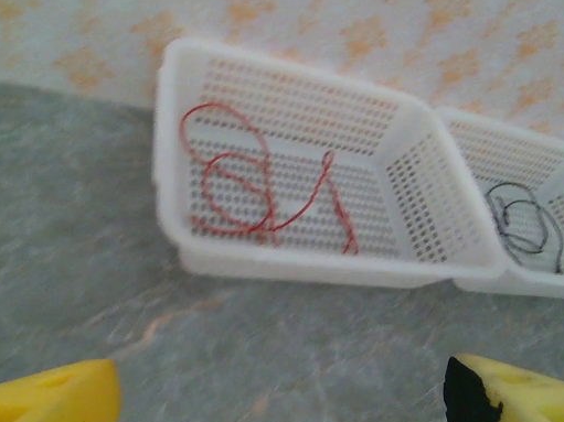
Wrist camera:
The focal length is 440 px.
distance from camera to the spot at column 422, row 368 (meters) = 0.457
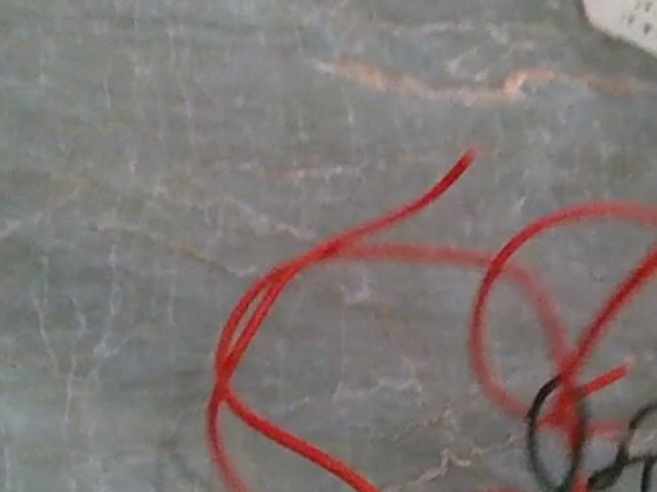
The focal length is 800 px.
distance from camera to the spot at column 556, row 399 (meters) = 0.307
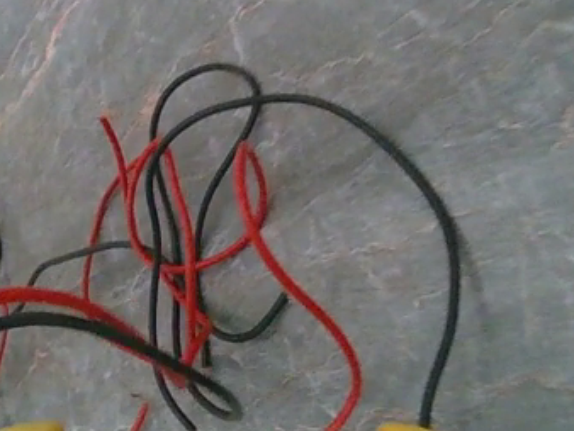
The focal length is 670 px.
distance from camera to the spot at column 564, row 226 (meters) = 0.191
